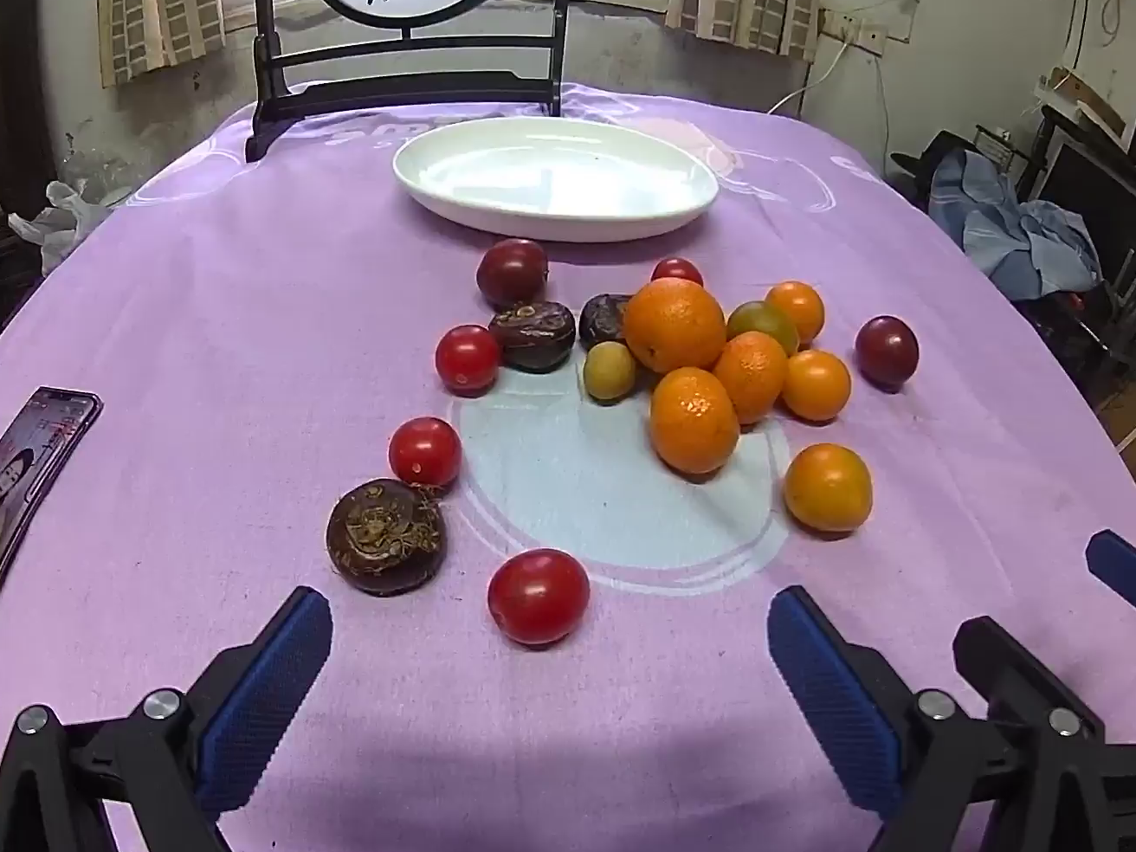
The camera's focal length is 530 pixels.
With respect to the picture, does the red fruit at (423, 450) head down or up to reach the red tomato at (538, 591)?
down
To bring the black stand at (279, 106) to the red tomato at (538, 591), should the robot move it toward the left or the right side of the image?
right
Going by the image alone, is the black stand at (279, 106) on the right or the left of the white plate at (519, 177)?
left
Along the camera's depth axis, is the white plate at (519, 177) farther or closer than the red tomato at (538, 591)?
farther
In comparison to the red tomato at (538, 591), how is the black stand at (279, 106) placed relative to the camera: farther or closer?
farther
